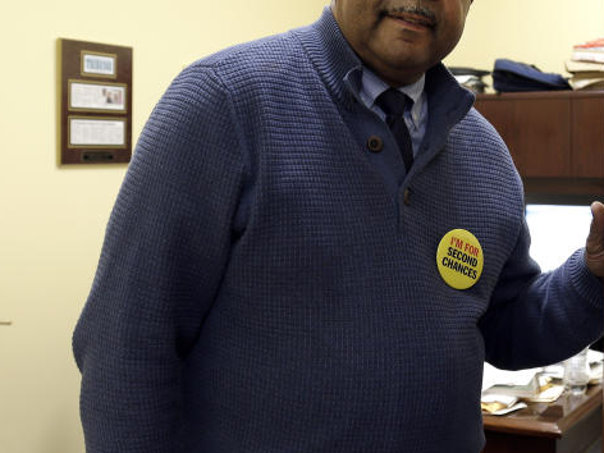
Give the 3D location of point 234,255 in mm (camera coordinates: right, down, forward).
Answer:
(-92, 39, 1239)

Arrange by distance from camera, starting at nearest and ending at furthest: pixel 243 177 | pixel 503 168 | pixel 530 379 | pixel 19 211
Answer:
pixel 243 177, pixel 503 168, pixel 530 379, pixel 19 211

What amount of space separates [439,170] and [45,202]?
201cm

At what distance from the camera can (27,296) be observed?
10.1 ft

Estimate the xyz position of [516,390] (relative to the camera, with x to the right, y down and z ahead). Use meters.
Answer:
(0.60, 0.46, 2.47)

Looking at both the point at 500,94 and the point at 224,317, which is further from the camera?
the point at 500,94

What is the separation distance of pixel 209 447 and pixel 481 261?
1.66ft

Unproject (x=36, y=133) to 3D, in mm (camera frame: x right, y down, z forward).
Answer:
(-898, -317, 3037)

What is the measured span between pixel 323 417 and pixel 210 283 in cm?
24

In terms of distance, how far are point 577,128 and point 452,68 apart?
2.58 feet

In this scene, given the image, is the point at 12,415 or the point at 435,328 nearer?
the point at 435,328

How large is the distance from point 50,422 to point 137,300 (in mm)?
2161

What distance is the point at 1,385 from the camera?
118 inches

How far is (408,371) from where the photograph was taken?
1262 mm

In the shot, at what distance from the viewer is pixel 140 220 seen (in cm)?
121

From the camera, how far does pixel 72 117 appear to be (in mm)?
3144

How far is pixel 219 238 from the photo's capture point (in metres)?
1.22

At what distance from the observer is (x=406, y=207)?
1325mm

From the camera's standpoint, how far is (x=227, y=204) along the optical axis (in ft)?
3.99

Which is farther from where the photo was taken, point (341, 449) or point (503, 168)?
point (503, 168)

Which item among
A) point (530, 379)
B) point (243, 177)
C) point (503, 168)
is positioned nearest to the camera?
point (243, 177)

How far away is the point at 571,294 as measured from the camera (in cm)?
145

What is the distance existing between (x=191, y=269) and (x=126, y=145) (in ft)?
7.41
